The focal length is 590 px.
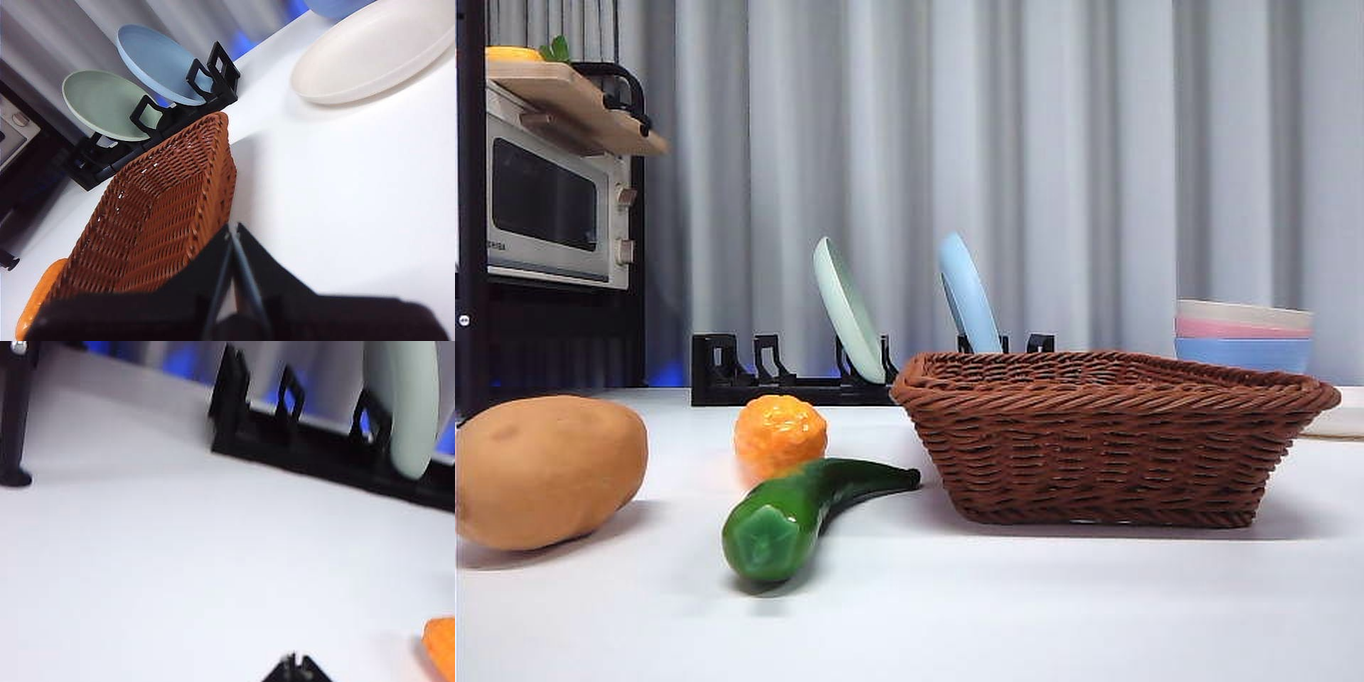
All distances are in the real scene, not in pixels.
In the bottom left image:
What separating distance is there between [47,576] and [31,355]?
129 mm

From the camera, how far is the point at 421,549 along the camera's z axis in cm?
51.0

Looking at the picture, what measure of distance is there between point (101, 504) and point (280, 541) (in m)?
0.132

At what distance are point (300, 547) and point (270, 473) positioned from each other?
0.132 meters

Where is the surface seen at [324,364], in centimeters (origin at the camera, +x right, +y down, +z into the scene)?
(12.9, -19.3, 78.1)

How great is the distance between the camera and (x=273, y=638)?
337 millimetres

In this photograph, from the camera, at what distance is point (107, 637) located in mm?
302

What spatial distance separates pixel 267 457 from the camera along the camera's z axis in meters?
0.571

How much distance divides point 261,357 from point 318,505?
0.962 feet

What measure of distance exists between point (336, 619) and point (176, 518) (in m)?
0.139

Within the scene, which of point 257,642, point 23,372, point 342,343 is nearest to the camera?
point 257,642

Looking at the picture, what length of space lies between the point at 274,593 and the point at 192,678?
0.348 feet

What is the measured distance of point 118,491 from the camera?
1.457 feet

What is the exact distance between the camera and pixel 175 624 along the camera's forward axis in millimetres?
326

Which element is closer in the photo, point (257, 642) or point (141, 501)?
point (257, 642)

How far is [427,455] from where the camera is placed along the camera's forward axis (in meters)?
0.563

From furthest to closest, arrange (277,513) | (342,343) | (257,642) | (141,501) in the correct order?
(342,343) → (277,513) → (141,501) → (257,642)

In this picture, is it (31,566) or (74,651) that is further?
(31,566)

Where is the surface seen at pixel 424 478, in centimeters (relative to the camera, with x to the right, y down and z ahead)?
(21.4, -3.7, 62.4)

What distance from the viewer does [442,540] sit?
54.2cm

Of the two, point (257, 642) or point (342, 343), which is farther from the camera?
point (342, 343)

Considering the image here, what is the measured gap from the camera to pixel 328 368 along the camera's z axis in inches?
30.65

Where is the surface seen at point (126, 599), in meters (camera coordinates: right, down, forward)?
(-0.056, 0.050, 0.333)
